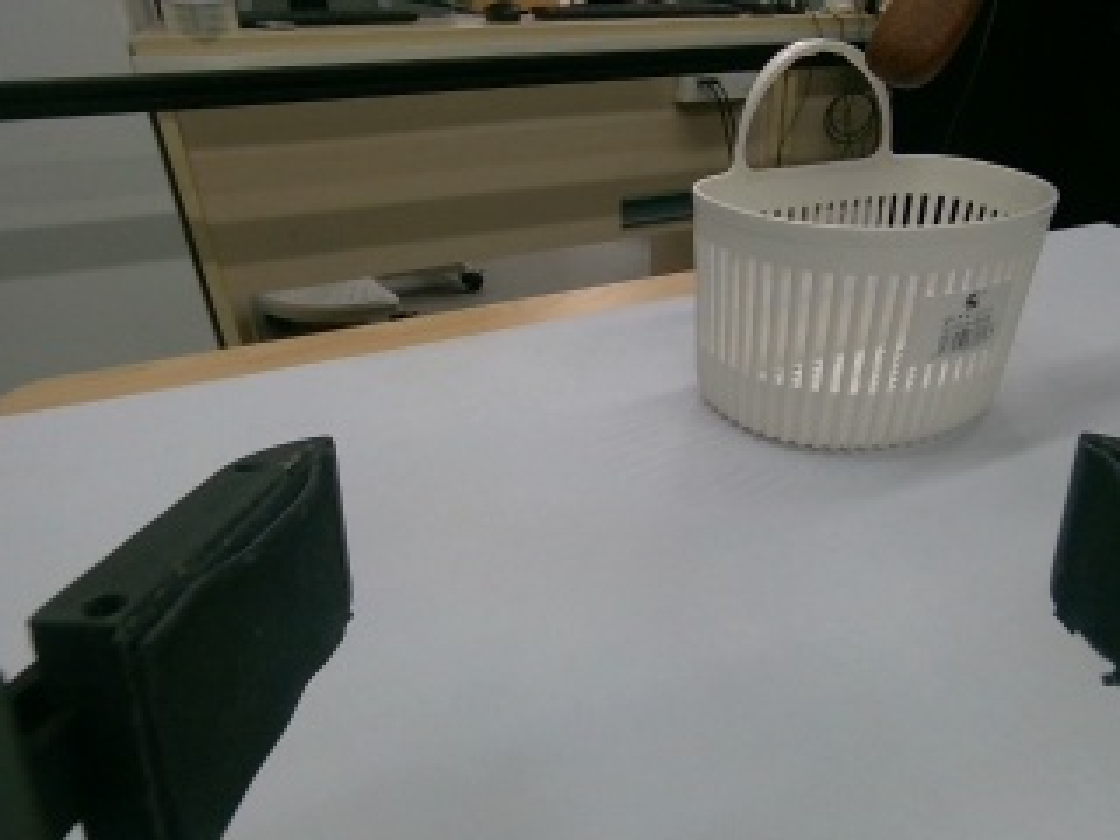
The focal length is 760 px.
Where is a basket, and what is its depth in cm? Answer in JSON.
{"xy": [873, 330], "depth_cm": 29.8}
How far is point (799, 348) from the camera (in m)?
0.31
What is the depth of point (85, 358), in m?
1.25
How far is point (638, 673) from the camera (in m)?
0.23
